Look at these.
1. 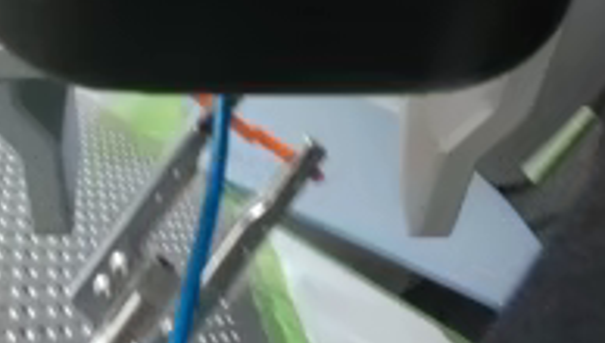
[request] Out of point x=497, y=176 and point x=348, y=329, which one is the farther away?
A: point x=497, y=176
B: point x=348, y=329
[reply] A
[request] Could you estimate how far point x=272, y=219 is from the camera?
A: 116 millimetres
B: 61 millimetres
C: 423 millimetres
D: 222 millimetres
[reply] D
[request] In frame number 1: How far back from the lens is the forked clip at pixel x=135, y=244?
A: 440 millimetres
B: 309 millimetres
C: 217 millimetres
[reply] C
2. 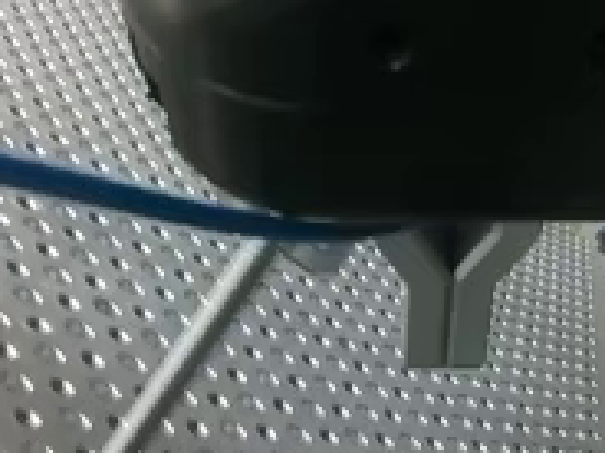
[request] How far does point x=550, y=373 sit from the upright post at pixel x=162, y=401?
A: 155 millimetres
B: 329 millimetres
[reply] B
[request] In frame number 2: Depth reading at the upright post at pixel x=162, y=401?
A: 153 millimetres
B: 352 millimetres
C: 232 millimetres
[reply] C
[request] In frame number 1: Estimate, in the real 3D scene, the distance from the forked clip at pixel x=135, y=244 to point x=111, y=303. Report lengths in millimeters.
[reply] 17 millimetres
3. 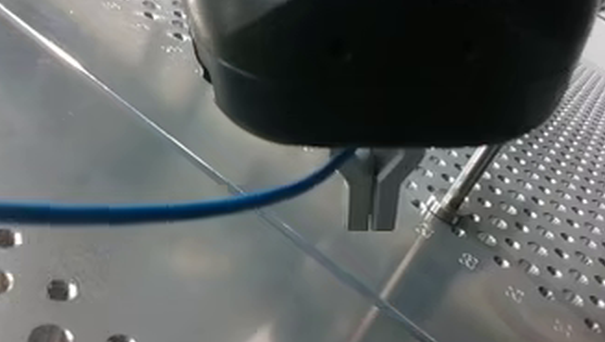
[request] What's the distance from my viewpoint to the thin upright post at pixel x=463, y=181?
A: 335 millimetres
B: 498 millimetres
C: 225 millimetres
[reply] C
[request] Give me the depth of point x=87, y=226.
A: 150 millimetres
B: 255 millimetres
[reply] A
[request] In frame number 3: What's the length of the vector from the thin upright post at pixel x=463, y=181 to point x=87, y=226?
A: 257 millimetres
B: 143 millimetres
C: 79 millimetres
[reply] B
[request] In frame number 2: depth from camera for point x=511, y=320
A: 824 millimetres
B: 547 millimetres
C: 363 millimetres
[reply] B
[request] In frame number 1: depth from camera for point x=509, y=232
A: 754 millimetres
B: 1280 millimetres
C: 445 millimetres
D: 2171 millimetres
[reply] B
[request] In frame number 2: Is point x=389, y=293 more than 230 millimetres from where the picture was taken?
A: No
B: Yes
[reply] B
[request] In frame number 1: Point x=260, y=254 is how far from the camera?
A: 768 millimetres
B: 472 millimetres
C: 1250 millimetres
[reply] A
